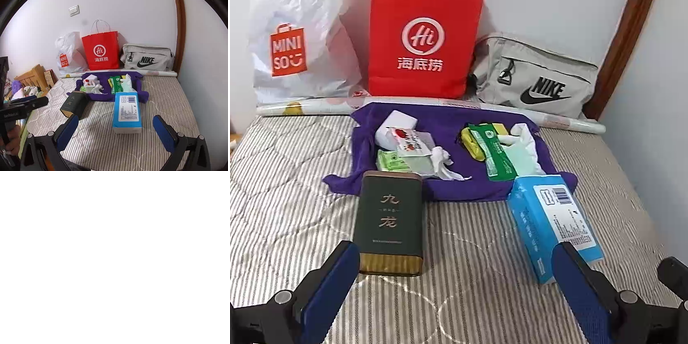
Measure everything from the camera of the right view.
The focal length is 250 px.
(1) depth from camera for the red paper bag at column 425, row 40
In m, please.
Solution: The z-distance from the camera to the red paper bag at column 425, row 40 is 0.474 m.
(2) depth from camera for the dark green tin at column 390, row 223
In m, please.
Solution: The z-distance from the camera to the dark green tin at column 390, row 223 is 0.269 m.
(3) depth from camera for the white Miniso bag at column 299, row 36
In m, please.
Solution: The z-distance from the camera to the white Miniso bag at column 299, row 36 is 0.354 m.
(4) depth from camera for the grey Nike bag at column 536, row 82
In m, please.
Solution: The z-distance from the camera to the grey Nike bag at column 536, row 82 is 0.550 m.
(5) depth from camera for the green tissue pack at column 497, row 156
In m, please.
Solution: The z-distance from the camera to the green tissue pack at column 497, row 156 is 0.432 m.
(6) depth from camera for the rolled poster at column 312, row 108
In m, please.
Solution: The z-distance from the camera to the rolled poster at column 312, row 108 is 0.453 m.
